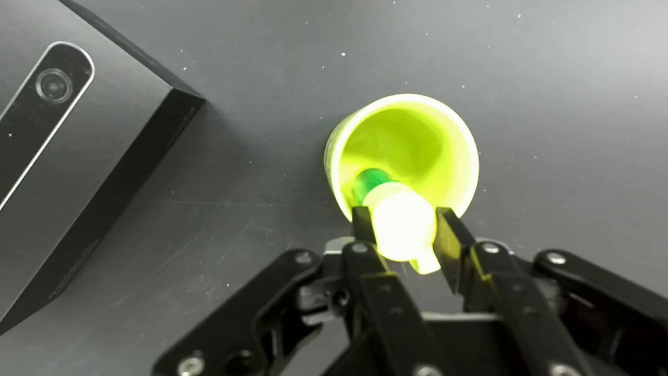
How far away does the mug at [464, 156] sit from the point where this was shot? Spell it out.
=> twenty-three centimetres
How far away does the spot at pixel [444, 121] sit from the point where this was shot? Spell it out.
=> twenty-two centimetres
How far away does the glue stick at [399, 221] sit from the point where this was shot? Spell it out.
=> seventeen centimetres
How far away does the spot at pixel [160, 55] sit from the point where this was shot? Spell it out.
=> twenty-nine centimetres
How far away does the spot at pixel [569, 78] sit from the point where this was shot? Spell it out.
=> thirty-two centimetres
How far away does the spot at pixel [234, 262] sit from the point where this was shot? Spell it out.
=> thirty-two centimetres
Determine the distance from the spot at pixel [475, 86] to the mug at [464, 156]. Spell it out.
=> eleven centimetres
